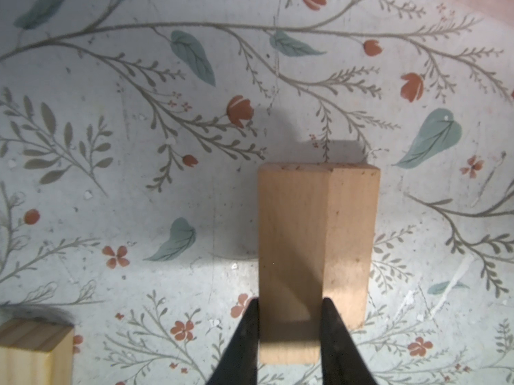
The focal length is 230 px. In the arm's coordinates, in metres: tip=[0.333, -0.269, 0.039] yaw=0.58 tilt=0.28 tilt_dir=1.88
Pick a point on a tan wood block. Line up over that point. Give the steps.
Tan wood block: at (290, 245)
Going straight down, the gripper lands at: (288, 314)
Offset right in the image ~ 0.000 m
Offset up in the image ~ 0.031 m
Image right, in the arm's axes = (cos(yaw), sin(yaw)) = (cos(0.58), sin(0.58)) = (0.836, 0.548)
Image up, in the arm's axes = (-sin(yaw), cos(yaw)) = (-0.548, 0.836)
Move = offset right * image right + offset up * image up = 0.000 * (0.836, 0.548) + 0.031 * (-0.548, 0.836) = (-0.017, 0.026) m
Goal = tip + move = (0.333, -0.269) + (-0.017, 0.026) = (0.316, -0.243) m
Distance to move = sqrt((-0.017)**2 + 0.026**2) = 0.031 m
Lined up to begin with (within 0.02 m)? 0.031 >= 0.02, so no
